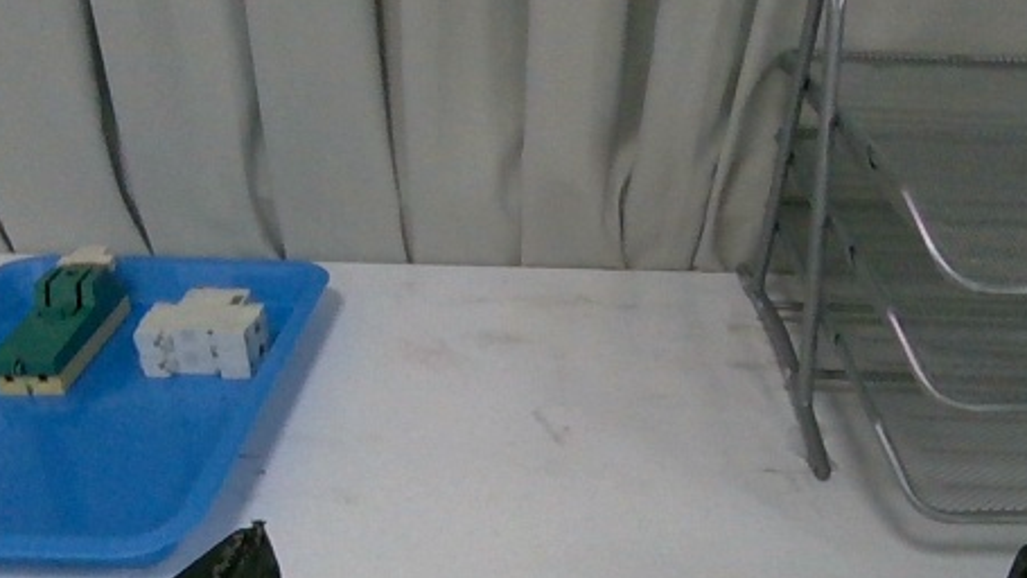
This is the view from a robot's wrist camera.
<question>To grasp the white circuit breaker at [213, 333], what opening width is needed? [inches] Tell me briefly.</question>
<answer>Edge to edge, the white circuit breaker at [213, 333] spans 3 in.</answer>
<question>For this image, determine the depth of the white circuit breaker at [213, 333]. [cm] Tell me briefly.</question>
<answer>The distance from the camera to the white circuit breaker at [213, 333] is 61 cm.</answer>
